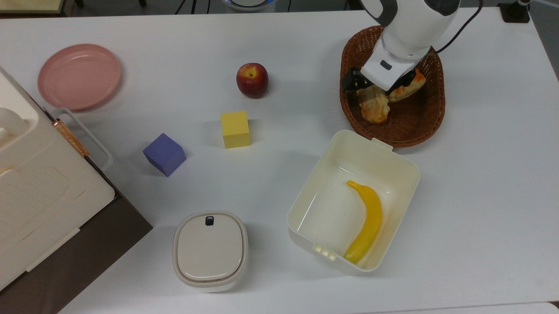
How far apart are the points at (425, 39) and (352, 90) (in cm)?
24.3
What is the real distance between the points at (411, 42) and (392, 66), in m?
0.065
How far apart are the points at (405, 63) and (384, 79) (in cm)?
4.7
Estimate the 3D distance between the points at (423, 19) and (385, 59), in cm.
11.6
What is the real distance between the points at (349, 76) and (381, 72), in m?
0.132
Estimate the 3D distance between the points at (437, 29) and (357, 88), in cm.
26.1
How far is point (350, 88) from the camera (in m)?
0.862
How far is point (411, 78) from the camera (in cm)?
83.6
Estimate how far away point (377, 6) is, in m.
0.647
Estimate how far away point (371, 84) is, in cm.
83.1
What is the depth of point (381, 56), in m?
0.704
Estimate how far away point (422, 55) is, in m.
0.691
